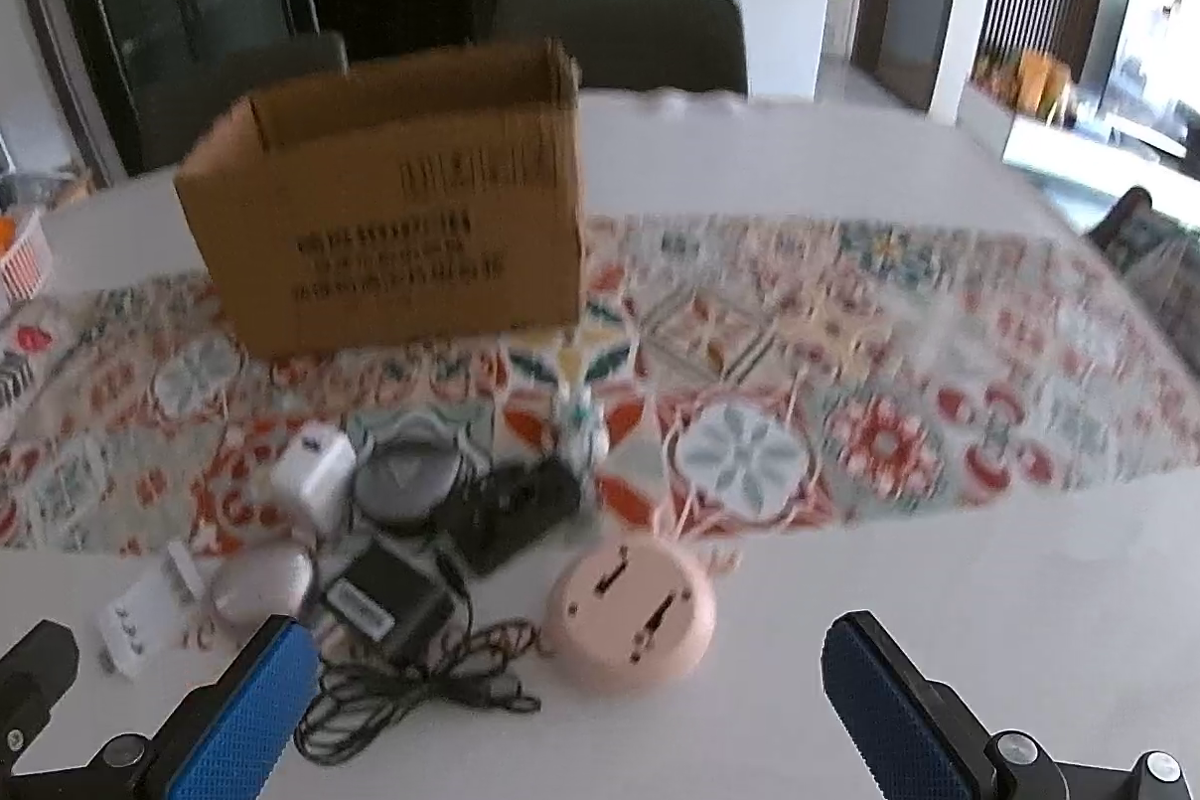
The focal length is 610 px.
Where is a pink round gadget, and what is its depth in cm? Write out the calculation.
Pixel: (633, 608)
Opposite edges: (548, 639), (710, 587)
Size in pixels = √((710 − 548)² + (639 − 587)²) = 170 px
Physical size ≈ 7.2 cm
Depth = focal length × physical size ÷ size in pixels = 610 × 7.2 ÷ 170 = 25.8 cm
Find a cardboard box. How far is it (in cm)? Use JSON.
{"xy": [395, 200], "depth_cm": 30.8}
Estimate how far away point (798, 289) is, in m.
0.423
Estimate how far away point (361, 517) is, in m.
0.320
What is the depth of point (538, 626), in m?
0.280
